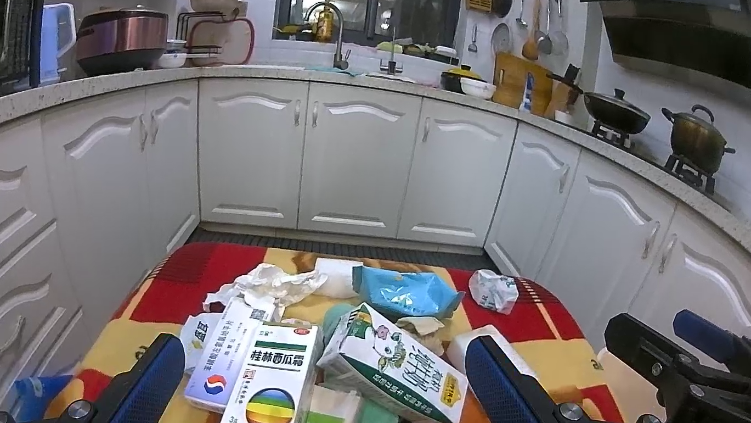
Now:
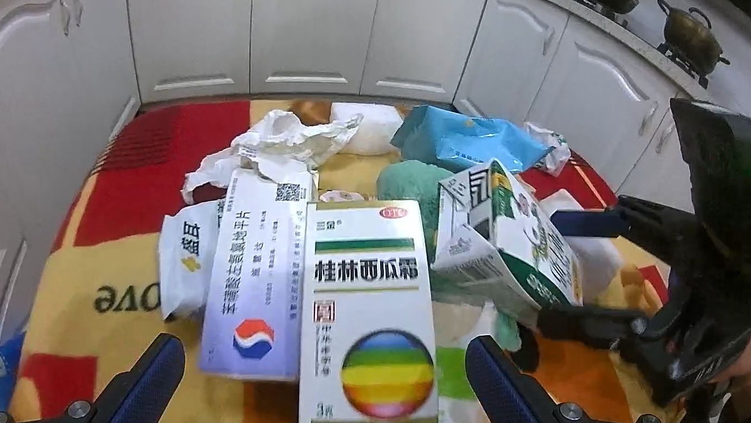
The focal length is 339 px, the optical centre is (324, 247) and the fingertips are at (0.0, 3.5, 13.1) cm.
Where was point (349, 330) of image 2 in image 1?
[258, 385]
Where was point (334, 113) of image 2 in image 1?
[317, 266]
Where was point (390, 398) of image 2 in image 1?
[267, 421]
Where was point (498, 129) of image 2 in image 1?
[426, 281]
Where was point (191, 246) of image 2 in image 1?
[200, 335]
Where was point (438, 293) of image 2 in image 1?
[327, 382]
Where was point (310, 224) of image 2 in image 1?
[257, 331]
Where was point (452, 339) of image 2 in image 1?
[327, 410]
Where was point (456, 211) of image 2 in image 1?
[339, 333]
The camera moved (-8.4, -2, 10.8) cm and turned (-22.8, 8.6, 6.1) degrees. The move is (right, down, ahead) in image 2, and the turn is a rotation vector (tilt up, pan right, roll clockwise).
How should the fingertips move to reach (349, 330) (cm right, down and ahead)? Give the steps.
In image 1: (258, 385)
Lens distortion: small
With the camera's turn undone = (258, 385) rotated by (22.8, -8.6, -6.1) degrees = (218, 254)
Disparity in x = 218 - 349 = -131 px
Pixels from centre = 218 - 324 = -106 px
Depth = (focal length * move right - pixels from centre * move ahead) / disparity = (339 * (-8.4) - (-106) * 10.8) / (-131) = (-2847.6 - (-1144.8)) / (-131) = -1702.8 / (-131) = 13.0 cm
Right of the camera = (x - centre x) * depth / focal length = (349 - 324) * 13.0 / 339 = 1.0 cm
Down from the camera = (y - centre y) * depth / focal length = (330 - 247) * 13.0 / 339 = 3.2 cm
Offset = (right, down, depth) - fingertips = (1.0, 3.2, 13.0) - (0.0, 3.5, 13.1) = (1.0, -0.3, -0.1) cm
Is that point where the fingertips would close? yes
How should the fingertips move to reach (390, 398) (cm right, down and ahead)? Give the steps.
In image 1: (267, 421)
Lens distortion: large, but it has little effect on this depth
With the camera's turn undone = (267, 421) rotated by (22.8, -8.6, -6.1) degrees = (233, 283)
Disparity in x = 233 - 390 = -157 px
Pixels from centre = 233 - 324 = -91 px
Depth = (focal length * move right - pixels from centre * move ahead) / disparity = (339 * (-8.4) - (-91) * 10.8) / (-157) = (-2847.6 - (-982.8)) / (-157) = -1864.8 / (-157) = 11.9 cm
Right of the camera: about 2.5 cm
Down from the camera: about 5.8 cm
Offset = (right, down, depth) - fingertips = (2.5, 5.8, 11.9) - (0.0, 3.5, 13.1) = (2.5, 2.3, -1.2) cm
Is that point where the fingertips would close? no
